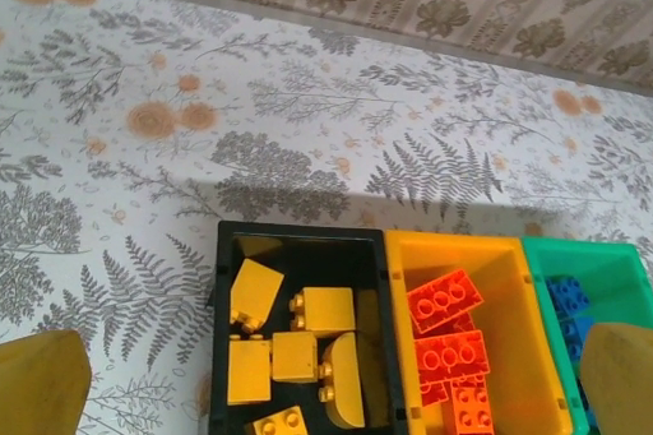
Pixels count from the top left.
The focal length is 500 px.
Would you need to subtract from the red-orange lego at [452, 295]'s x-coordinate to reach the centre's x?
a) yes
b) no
a

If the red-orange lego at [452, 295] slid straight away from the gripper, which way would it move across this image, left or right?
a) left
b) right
b

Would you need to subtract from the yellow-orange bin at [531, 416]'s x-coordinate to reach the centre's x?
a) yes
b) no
a

